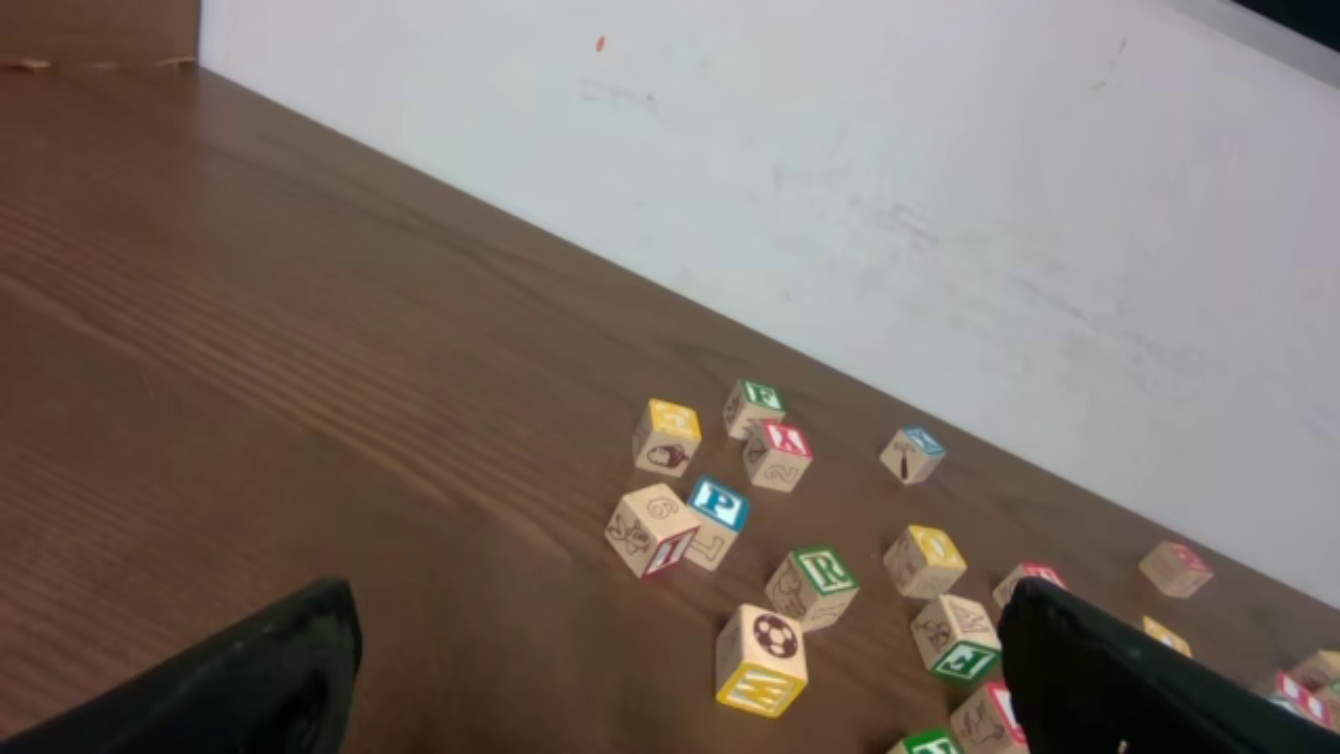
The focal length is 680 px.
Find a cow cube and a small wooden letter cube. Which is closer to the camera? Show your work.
Cow cube: pixel (666, 436), depth ≈ 38.9 cm
Small wooden letter cube: pixel (654, 524), depth ≈ 32.0 cm
Comparison: 32.0 < 38.9
Closer: small wooden letter cube
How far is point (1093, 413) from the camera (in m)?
0.607
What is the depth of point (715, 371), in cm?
53.4
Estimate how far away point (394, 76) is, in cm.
59.1
